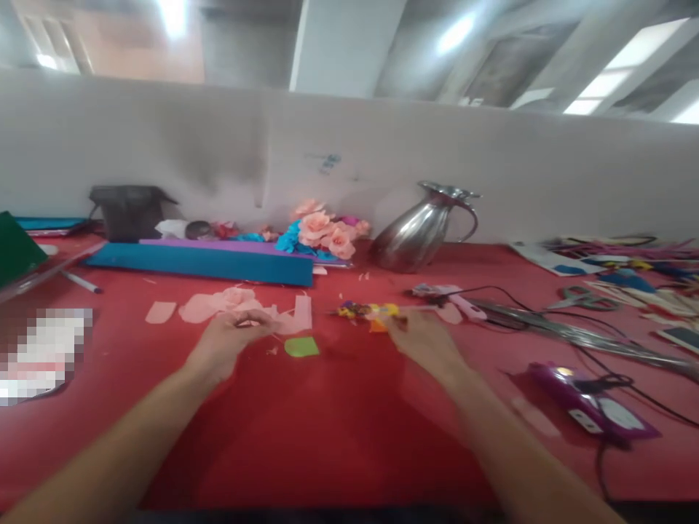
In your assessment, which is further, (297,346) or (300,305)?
(300,305)

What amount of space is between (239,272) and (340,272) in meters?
0.24

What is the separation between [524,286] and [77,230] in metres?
1.14

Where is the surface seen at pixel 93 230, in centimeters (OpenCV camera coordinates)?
(-65.2, -11.1, 41.7)

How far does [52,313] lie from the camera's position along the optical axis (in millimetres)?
211

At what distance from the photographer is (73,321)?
237mm

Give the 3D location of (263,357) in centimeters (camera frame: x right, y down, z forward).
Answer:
(-12.1, 18.9, 31.9)

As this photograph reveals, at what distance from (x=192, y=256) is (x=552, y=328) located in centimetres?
74.0

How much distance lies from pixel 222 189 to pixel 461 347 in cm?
64.4

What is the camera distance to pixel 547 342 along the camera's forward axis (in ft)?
1.84

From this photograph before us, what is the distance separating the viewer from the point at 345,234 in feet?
1.68

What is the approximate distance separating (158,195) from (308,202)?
0.37 m

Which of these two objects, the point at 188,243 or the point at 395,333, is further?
the point at 188,243

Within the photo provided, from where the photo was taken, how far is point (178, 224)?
469mm

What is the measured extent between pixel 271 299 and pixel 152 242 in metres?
0.36

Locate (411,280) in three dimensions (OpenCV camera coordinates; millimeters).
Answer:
(137, 57, 636)

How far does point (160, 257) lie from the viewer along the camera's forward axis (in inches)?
15.29

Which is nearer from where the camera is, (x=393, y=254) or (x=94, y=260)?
(x=94, y=260)

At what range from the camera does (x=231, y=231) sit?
0.54 m

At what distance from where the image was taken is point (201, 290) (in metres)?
0.39

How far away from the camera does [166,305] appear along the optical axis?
1.075 ft
